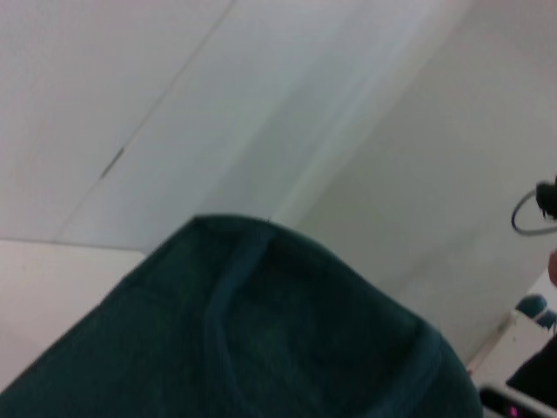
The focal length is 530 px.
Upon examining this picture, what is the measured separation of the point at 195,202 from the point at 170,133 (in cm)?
21.7

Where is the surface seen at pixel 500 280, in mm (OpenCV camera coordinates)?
(622, 190, 1461)

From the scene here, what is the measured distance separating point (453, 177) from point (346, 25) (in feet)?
2.412

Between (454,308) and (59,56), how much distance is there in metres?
1.302

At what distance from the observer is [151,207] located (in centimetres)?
76.6

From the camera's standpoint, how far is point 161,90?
59.5 cm

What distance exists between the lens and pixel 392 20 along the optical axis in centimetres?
101.8

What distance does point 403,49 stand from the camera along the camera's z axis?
3.912 ft

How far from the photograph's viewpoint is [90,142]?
559 millimetres

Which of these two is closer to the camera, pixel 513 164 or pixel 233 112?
pixel 233 112

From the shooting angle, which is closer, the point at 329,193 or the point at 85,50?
the point at 85,50

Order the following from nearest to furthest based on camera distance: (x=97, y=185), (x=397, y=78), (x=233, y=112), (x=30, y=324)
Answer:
(x=30, y=324), (x=97, y=185), (x=233, y=112), (x=397, y=78)

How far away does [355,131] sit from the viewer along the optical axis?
4.424ft

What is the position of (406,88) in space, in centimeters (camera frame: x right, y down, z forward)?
(36.6, -33.8, 146.0)

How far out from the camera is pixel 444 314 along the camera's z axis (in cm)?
148.8

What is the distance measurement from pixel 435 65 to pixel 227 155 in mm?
856

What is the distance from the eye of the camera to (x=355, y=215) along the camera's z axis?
4.957 ft

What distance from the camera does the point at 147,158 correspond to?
66.7 centimetres

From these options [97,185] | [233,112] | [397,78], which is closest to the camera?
[97,185]

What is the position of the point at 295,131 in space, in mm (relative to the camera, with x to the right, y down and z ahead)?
(43, -152, 1013)

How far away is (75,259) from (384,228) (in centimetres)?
102.0

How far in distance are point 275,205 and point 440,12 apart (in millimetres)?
586

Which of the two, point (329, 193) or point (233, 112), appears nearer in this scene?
point (233, 112)
